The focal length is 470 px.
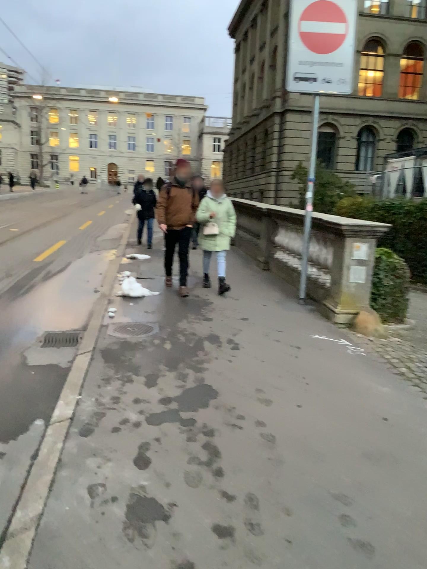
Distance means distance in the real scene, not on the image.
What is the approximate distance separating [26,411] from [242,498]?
5.46 feet

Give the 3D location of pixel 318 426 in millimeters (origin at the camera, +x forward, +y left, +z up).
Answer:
(2887, -643, -906)

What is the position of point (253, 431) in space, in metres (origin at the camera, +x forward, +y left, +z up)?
(2.81, -0.24, -0.91)

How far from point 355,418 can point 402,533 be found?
40.1 inches

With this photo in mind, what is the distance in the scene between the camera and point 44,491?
7.42 ft

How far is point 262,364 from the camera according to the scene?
382 cm

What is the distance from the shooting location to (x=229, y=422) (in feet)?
9.53

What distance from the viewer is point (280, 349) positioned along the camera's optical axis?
13.7 ft

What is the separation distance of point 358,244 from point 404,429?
2.48 metres

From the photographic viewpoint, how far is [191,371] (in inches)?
144

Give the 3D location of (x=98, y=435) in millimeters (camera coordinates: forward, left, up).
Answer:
(2732, 662, -909)

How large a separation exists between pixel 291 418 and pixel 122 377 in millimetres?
1287

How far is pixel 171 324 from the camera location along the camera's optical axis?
4734mm

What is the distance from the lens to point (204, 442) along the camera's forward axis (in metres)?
2.68

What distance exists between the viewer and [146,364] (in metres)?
3.76

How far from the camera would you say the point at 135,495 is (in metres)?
2.22

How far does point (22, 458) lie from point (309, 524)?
1.57 m
